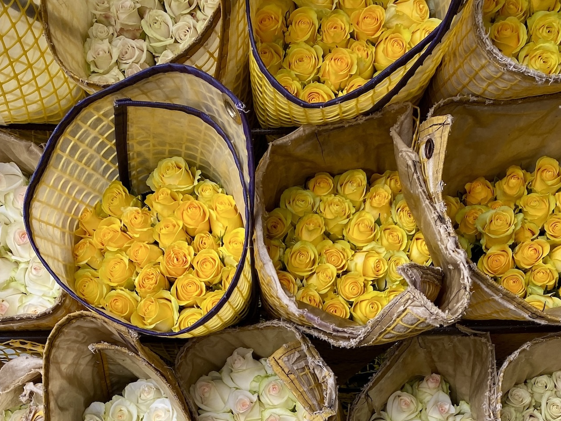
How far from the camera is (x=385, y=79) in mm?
675

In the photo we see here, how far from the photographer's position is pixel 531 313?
0.68 metres

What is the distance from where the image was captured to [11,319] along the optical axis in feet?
2.68

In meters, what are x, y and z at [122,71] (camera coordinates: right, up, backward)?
(-0.29, 0.26, -0.93)

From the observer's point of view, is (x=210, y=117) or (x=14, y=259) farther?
(x=14, y=259)

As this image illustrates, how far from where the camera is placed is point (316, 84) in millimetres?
778

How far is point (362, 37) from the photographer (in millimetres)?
832

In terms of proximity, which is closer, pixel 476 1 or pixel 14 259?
pixel 476 1

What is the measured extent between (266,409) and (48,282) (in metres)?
0.47

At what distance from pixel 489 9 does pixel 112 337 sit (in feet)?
2.82

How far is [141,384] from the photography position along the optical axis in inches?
34.8

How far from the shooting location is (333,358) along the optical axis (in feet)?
3.13

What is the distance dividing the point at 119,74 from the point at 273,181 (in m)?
0.35

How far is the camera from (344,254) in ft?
2.74

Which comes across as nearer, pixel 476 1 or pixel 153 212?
pixel 476 1

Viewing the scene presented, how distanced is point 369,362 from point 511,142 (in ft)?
1.67

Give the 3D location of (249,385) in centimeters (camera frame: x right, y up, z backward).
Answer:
(-5, -31, -86)

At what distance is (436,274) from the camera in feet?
2.26

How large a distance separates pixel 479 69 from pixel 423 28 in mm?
122

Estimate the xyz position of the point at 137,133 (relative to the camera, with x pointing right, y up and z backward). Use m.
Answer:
(-0.25, 0.14, -0.87)

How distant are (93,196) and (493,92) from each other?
727 mm
